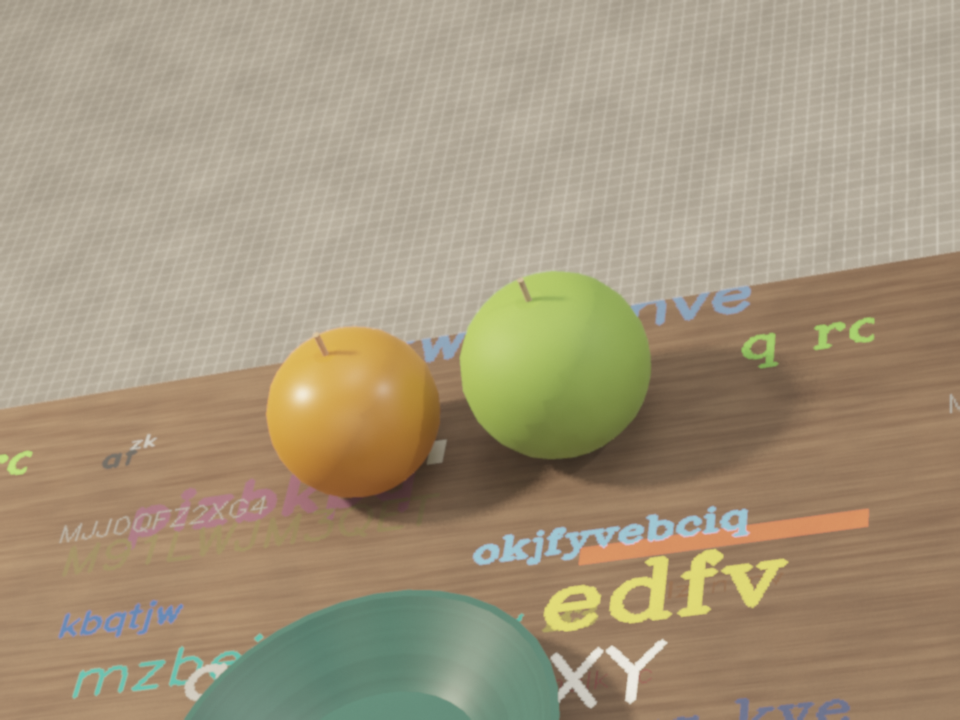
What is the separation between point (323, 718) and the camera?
3.104ft

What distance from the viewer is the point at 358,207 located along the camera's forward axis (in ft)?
7.841

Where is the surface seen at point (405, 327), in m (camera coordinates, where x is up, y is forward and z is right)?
(0.028, 2.235, -0.063)

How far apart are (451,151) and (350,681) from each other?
149.0 cm

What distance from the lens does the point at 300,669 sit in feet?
3.131

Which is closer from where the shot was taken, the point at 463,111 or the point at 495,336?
the point at 495,336

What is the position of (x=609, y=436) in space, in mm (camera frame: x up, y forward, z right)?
(-29, 991, 49)

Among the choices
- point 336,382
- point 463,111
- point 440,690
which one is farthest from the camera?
point 463,111

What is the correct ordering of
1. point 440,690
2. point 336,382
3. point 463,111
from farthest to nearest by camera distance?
point 463,111
point 336,382
point 440,690

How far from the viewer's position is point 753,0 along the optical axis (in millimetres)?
2431

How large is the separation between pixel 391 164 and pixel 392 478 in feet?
4.699

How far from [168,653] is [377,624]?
0.320 ft

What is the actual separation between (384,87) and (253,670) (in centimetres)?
161.5

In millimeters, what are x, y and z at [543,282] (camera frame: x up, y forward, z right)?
(29, 991, 24)

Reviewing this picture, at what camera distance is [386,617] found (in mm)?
953

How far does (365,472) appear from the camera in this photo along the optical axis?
3.287 feet

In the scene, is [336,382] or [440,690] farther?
[336,382]

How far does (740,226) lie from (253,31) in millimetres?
703

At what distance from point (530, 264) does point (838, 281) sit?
1.210m

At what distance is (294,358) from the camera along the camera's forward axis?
39.98 inches

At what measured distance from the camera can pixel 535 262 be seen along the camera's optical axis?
224.4 cm

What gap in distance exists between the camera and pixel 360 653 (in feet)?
3.126
